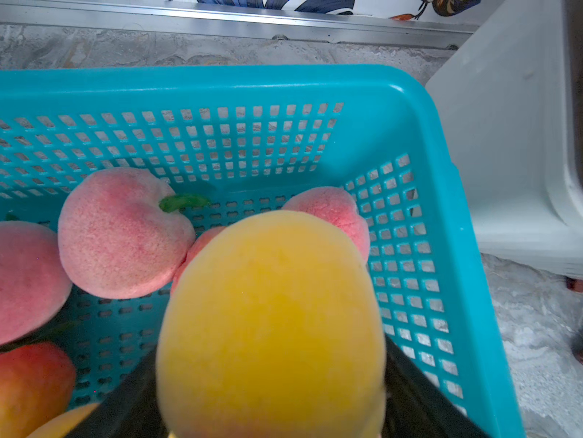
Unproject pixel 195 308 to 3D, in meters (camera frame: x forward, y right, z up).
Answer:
(0.072, -0.029, -0.025)

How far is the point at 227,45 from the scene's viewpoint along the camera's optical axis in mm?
246

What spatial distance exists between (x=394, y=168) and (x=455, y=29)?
0.29 meters

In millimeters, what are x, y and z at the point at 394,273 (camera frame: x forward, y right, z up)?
(178, 71, -35)

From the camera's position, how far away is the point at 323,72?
13.9 cm

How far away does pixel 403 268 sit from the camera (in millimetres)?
176

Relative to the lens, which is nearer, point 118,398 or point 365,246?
point 118,398

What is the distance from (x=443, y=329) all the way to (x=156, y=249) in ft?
0.59

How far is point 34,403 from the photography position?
0.14 m

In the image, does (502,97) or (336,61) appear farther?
(336,61)

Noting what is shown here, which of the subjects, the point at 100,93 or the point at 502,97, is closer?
the point at 100,93

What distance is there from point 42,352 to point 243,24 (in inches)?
12.79

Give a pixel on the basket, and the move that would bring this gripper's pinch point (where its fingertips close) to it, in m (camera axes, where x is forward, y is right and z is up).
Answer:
(197,83), offset (0.027, -0.044, 0.114)

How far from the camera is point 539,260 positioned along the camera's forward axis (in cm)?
22.6

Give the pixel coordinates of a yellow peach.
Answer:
(269,322)

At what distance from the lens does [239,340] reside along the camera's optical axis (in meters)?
0.07

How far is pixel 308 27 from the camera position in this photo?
0.28 m

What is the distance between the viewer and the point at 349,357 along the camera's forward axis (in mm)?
73

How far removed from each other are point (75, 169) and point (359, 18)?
0.34 metres
